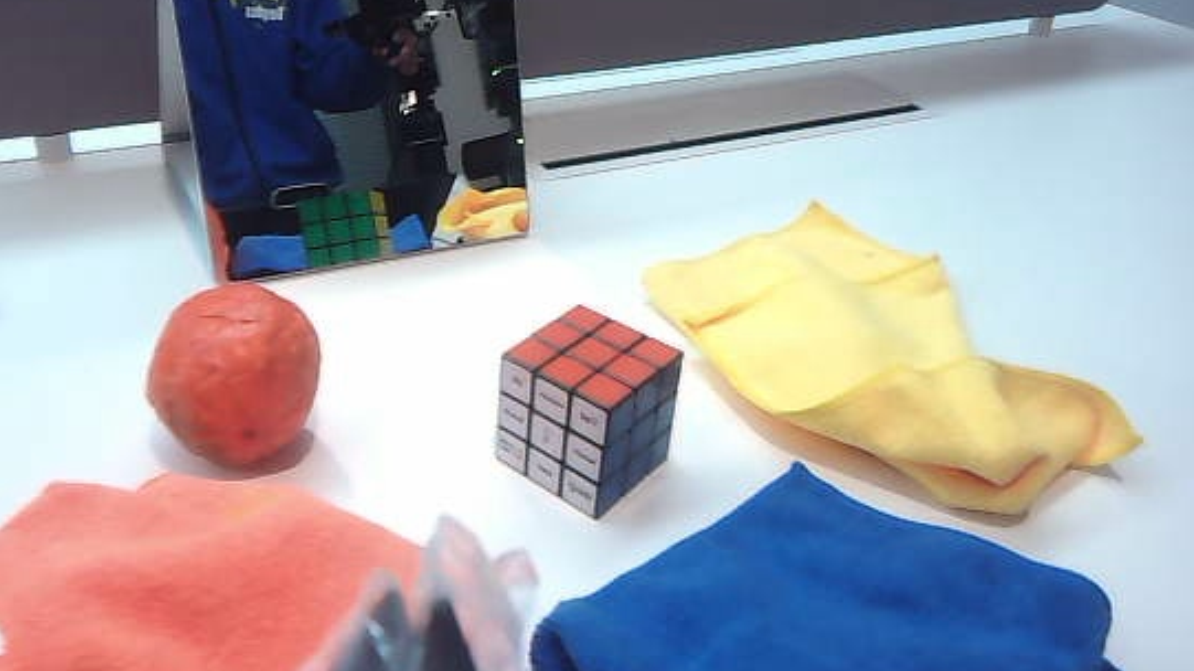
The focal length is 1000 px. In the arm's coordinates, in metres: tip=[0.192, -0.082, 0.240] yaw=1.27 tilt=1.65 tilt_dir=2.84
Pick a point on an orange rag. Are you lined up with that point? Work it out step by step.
Orange rag: pixel (160, 608)
Going straight down, the gripper lands: below the picture
Gap right in the picture ≈ -0.098 m
Gap up in the picture ≈ 0.157 m
Picture right, in the arm's axes = (cos(yaw), sin(yaw)) = (cos(1.27), sin(1.27)) = (0.296, 0.955)
Picture up, in the arm's axes = (-sin(yaw), cos(yaw)) = (-0.955, 0.296)
Move = gap right * picture right + gap up * picture up = -0.098 * (0.296, 0.955) + 0.157 * (-0.955, 0.296) = (-0.179, -0.047) m
Target = tip + move = (0.192, -0.082) + (-0.179, -0.047) = (0.013, -0.129) m
Length of the move = sqrt((-0.179)^2 + (-0.047)^2) = 0.185 m
Lined up (within 0.02 m)? 0.185 >= 0.02, so no
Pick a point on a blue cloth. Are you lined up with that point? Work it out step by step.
Blue cloth: pixel (815, 627)
Going straight down, the gripper lands: below the picture
Gap right in the picture ≈ 0.112 m
Gap up in the picture ≈ 0.186 m
Picture right, in the arm's axes = (cos(yaw), sin(yaw)) = (cos(1.27), sin(1.27)) = (0.296, 0.955)
Picture up, in the arm's axes = (-sin(yaw), cos(yaw)) = (-0.955, 0.296)
Move = gap right * picture right + gap up * picture up = 0.112 * (0.296, 0.955) + 0.186 * (-0.955, 0.296) = (-0.144, 0.162) m
Target = tip + move = (0.192, -0.082) + (-0.144, 0.162) = (0.048, 0.080) m
Length of the move = sqrt((-0.144)^2 + 0.162^2) = 0.217 m
Lined up (within 0.02 m)? 0.217 >= 0.02, so no
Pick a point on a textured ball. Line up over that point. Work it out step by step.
Textured ball: pixel (232, 376)
Going straight down, the gripper lands: below the picture
Gap right in the picture ≈ -0.104 m
Gap up in the picture ≈ 0.267 m
Picture right, in the arm's axes = (cos(yaw), sin(yaw)) = (cos(1.27), sin(1.27)) = (0.296, 0.955)
Picture up, in the arm's axes = (-sin(yaw), cos(yaw)) = (-0.955, 0.296)
Move = gap right * picture right + gap up * picture up = -0.104 * (0.296, 0.955) + 0.267 * (-0.955, 0.296) = (-0.286, -0.020) m
Target = tip + move = (0.192, -0.082) + (-0.286, -0.020) = (-0.094, -0.102) m
Length of the move = sqrt((-0.286)^2 + (-0.020)^2) = 0.287 m
Already lined up (within 0.02 m)? 0.287 >= 0.02, so no
